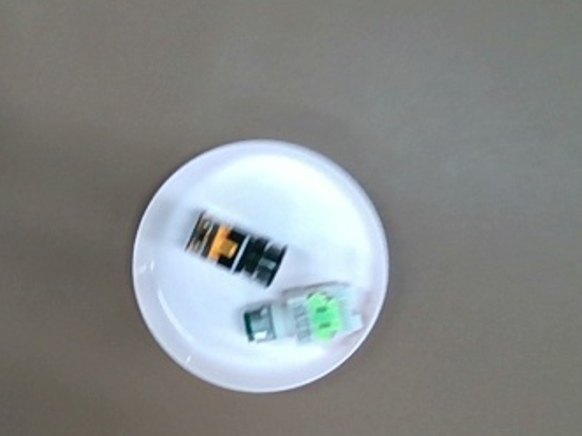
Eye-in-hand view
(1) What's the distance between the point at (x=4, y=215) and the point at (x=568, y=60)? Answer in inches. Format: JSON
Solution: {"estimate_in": 16.6}
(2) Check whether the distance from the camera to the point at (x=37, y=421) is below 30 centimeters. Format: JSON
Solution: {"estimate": false}
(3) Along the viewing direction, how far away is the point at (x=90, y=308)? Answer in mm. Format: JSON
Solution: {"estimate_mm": 513}
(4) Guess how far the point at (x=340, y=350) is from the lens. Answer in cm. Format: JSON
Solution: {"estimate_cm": 50.5}
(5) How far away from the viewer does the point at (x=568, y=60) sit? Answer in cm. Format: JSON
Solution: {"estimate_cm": 49.5}
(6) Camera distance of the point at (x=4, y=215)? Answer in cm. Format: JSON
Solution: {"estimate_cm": 50.6}
